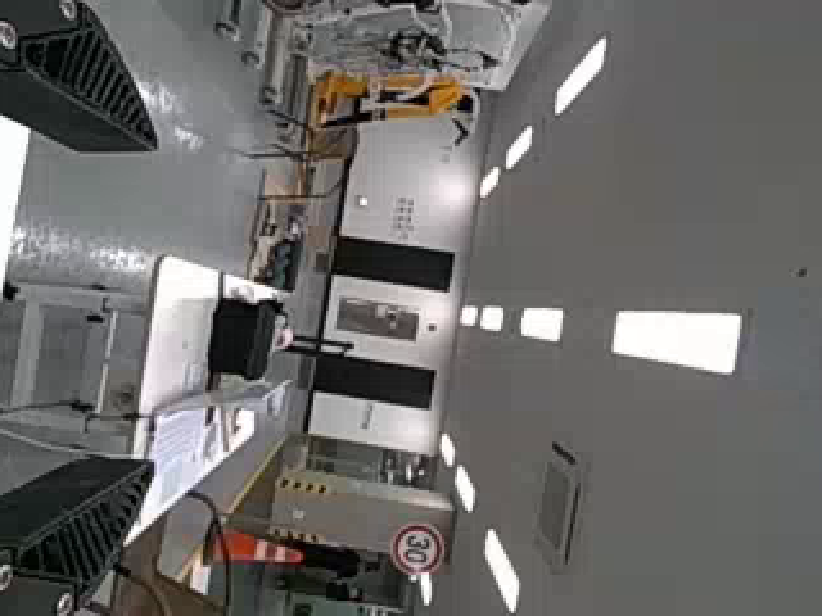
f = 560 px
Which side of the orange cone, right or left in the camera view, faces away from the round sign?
left
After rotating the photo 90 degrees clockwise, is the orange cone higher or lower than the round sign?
higher
